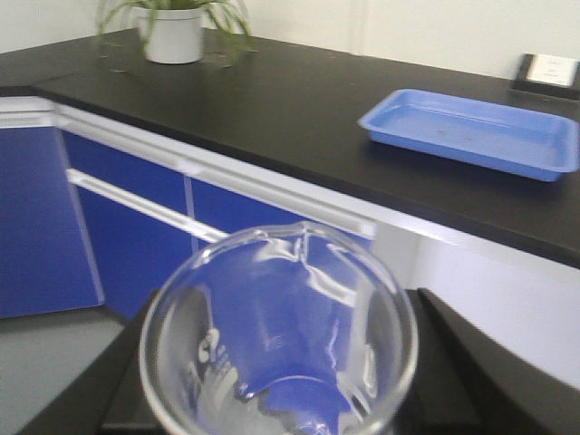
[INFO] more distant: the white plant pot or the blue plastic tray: the white plant pot
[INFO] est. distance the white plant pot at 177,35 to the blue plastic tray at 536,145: 0.833 meters
